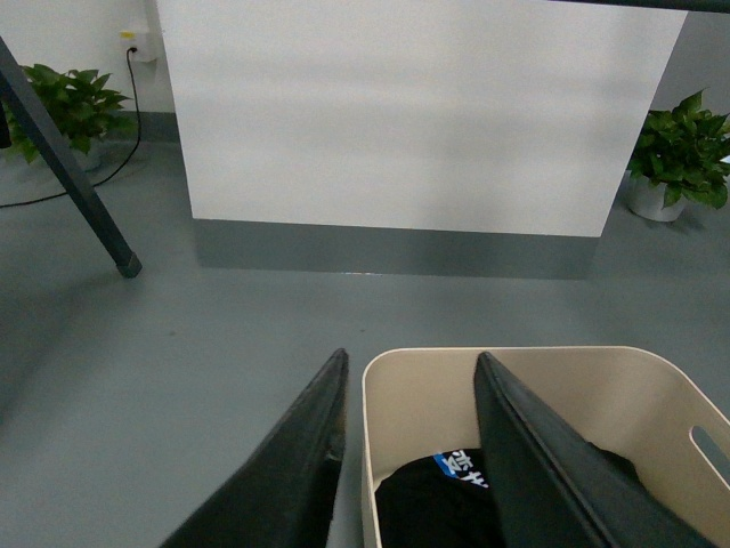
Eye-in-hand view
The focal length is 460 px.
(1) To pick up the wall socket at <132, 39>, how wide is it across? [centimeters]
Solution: It measures about 9.6 centimeters.
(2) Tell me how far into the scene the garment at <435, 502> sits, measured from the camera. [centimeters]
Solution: The depth is 54.2 centimeters.
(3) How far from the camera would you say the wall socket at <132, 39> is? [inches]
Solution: The camera is 56.2 inches from the wall socket at <132, 39>.
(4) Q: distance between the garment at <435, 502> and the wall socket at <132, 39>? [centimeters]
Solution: About 158.5 centimeters, straight-line.
